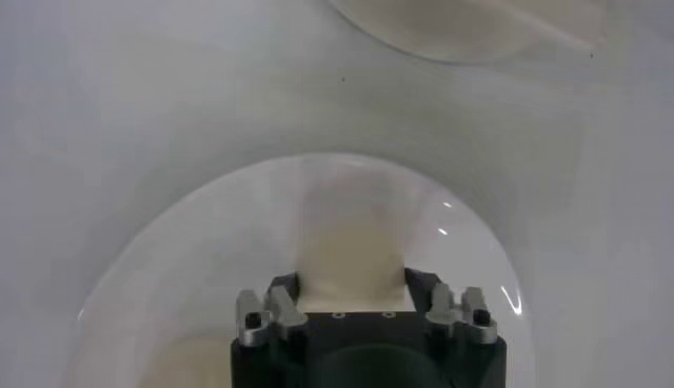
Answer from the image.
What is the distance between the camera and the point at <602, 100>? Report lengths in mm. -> About 305 mm.
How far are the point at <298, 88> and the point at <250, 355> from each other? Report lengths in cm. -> About 17.3 cm.
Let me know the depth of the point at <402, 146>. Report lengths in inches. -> About 10.2 in.
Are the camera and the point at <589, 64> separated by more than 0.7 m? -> No.
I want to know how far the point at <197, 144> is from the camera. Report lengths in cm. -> About 22.4 cm.
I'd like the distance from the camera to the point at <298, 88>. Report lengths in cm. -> About 24.0 cm.
